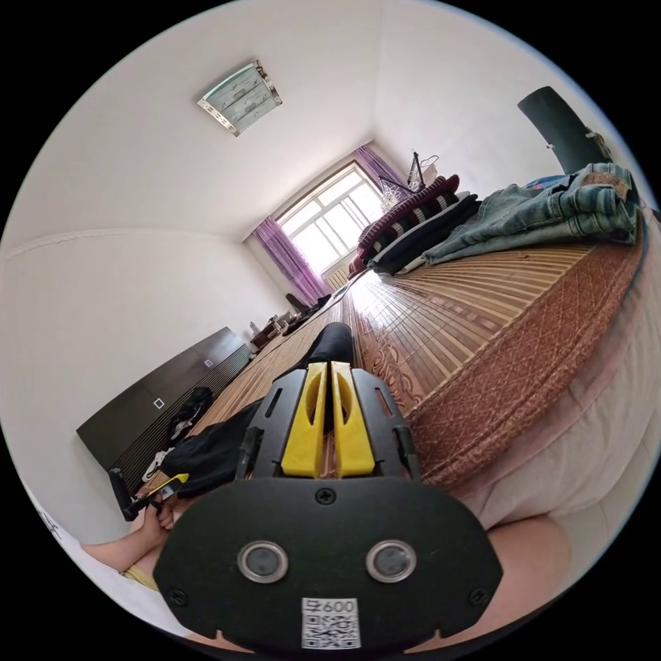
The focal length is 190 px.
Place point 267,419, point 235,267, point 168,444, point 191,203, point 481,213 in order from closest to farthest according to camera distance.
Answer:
point 267,419
point 481,213
point 168,444
point 191,203
point 235,267

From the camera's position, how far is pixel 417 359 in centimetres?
18.5

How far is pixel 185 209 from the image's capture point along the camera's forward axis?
2296mm

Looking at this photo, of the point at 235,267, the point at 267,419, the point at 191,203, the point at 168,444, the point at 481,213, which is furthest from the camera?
the point at 235,267

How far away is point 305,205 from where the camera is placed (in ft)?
14.34

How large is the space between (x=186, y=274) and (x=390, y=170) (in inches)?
194.46

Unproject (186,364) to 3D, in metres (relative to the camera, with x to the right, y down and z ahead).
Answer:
(-1.579, 0.355, 1.773)

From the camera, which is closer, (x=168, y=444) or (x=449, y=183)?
(x=449, y=183)

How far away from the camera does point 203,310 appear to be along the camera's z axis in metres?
2.43

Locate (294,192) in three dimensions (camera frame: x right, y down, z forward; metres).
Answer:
(-0.878, -3.434, 4.113)

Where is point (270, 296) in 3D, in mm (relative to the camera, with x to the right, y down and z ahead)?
(-1374, -795, 4297)

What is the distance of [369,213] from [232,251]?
134.36 inches

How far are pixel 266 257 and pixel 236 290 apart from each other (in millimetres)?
1697

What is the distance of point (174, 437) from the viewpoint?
1.08 metres

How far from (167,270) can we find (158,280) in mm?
276

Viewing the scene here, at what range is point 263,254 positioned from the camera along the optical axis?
15.177 feet

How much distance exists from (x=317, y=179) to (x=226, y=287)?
3.48 meters

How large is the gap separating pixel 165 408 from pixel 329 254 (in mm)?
4555

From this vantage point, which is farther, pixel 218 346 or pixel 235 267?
pixel 235 267

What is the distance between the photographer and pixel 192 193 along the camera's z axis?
2127 millimetres

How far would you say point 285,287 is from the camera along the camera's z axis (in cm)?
481.2

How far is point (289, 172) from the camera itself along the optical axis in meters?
3.32
